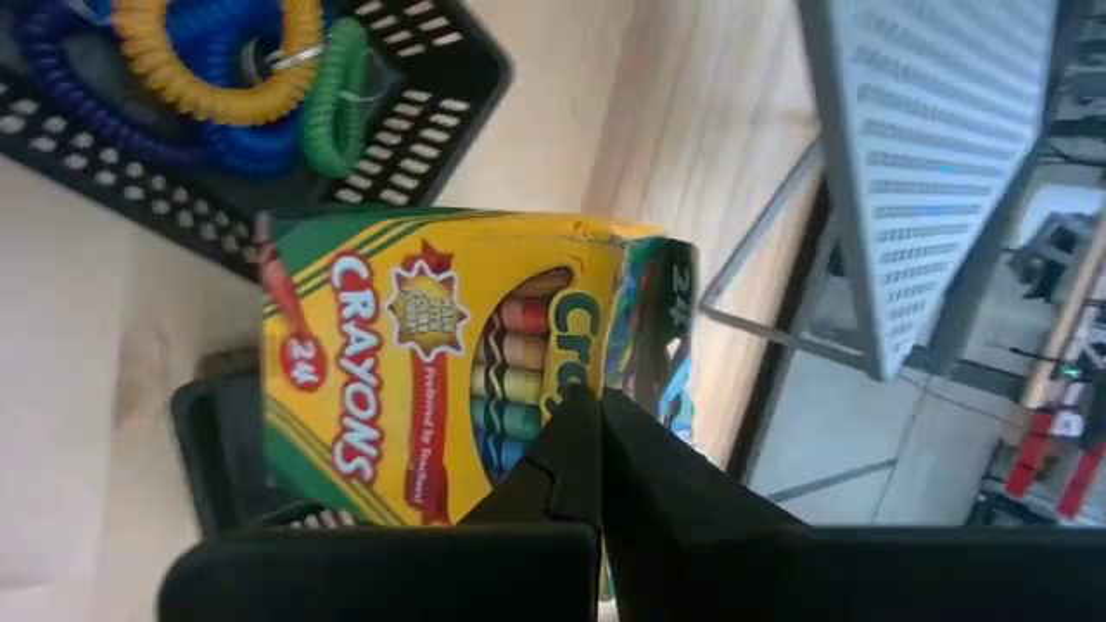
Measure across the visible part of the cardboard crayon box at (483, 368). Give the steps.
True size ~ 9.5 cm
Endpoints: (263, 362), (675, 374)
Size in pixels = sqrt((675 - 263)**2 + (374 - 362)**2) = 412 px
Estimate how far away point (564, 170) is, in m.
0.30
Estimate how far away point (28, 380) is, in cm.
18.3
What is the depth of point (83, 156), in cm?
14.8
